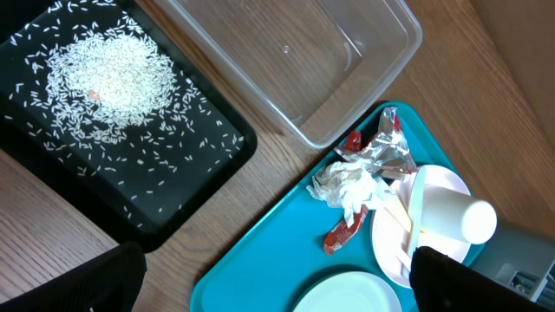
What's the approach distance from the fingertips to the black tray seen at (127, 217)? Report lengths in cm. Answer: That'd be 19.0 cm.
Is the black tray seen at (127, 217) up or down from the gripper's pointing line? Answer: Move the gripper down.
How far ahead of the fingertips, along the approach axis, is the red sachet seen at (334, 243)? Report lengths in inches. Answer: 8.6 in or so.
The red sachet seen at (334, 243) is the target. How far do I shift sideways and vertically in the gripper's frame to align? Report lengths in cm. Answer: Move the gripper 7.6 cm to the right and 20.1 cm down.
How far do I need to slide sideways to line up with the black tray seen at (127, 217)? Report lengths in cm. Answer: Maybe 17.4 cm to the left.
